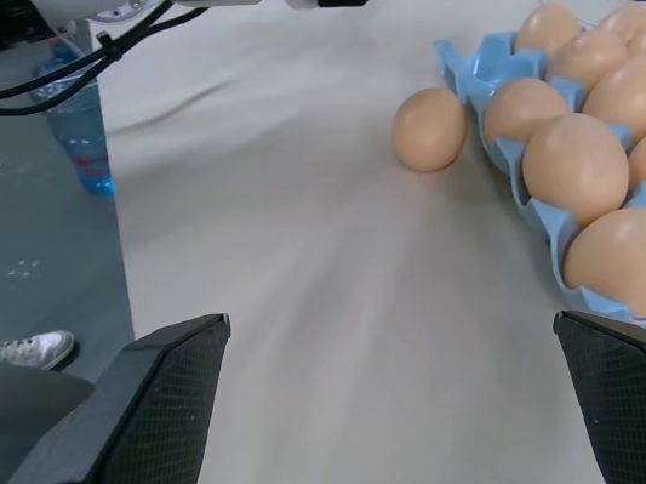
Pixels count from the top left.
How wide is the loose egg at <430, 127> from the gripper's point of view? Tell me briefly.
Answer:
Just about 3.9 centimetres.
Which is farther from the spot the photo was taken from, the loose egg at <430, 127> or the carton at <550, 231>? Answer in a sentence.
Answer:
The loose egg is further.
